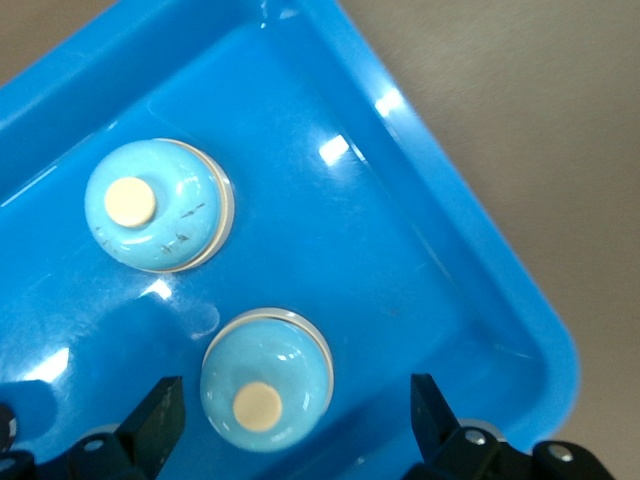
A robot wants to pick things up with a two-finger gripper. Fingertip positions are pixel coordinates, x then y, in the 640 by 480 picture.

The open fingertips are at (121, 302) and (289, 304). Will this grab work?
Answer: No

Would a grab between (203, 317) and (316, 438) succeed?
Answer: Yes

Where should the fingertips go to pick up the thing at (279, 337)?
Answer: [[185, 342], [348, 396]]

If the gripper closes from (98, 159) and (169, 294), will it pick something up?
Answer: Yes

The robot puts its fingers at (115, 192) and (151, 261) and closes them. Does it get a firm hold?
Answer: No

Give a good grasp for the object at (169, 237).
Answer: [[156, 293], [181, 123]]

